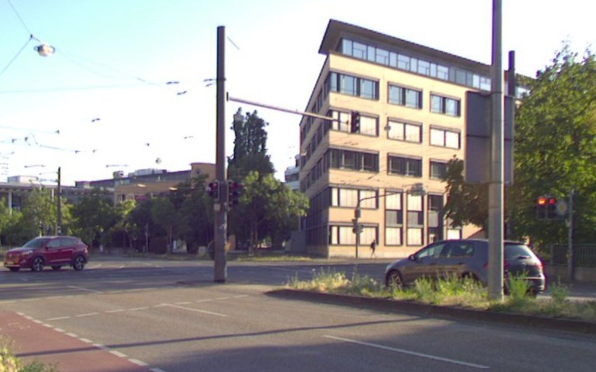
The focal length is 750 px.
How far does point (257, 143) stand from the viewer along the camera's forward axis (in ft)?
258

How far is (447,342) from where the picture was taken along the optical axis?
10.1m

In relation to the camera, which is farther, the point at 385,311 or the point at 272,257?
the point at 272,257

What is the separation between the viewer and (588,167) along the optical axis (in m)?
34.1

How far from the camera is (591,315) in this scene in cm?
1164

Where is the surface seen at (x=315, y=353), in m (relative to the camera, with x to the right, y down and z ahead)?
(0.20, 1.96, 9.12)

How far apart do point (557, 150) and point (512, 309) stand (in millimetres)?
22135

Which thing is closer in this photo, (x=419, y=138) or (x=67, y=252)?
(x=67, y=252)

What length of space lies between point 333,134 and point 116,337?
62560 millimetres

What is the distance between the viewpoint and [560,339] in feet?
33.9

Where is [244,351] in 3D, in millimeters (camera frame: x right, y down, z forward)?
(-675, 2001, 9297)

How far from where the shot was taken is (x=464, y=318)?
12987 mm

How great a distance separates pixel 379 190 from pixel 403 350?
224 ft

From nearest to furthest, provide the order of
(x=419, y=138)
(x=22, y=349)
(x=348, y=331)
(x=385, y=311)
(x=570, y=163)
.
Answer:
(x=22, y=349), (x=348, y=331), (x=385, y=311), (x=570, y=163), (x=419, y=138)

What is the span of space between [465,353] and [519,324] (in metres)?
3.09

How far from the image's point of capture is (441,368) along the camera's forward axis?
27.1ft

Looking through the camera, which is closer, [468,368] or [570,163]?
[468,368]

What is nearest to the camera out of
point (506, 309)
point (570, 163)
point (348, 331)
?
point (348, 331)

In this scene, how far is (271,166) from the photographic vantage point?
6808 centimetres

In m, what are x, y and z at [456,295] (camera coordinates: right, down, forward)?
(2.93, 2.03, 14.92)

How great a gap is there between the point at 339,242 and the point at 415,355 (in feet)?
207

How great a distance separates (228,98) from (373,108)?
53.9 m

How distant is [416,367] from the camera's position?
8381mm
